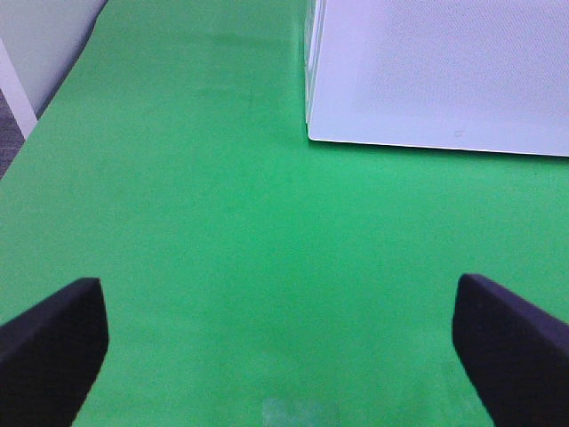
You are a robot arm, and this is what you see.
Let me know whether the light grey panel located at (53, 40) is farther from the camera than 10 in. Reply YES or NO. YES.
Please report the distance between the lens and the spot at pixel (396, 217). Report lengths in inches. 19 in.
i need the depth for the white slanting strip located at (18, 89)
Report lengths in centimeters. 55 cm.
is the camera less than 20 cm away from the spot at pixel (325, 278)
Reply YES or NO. NO.
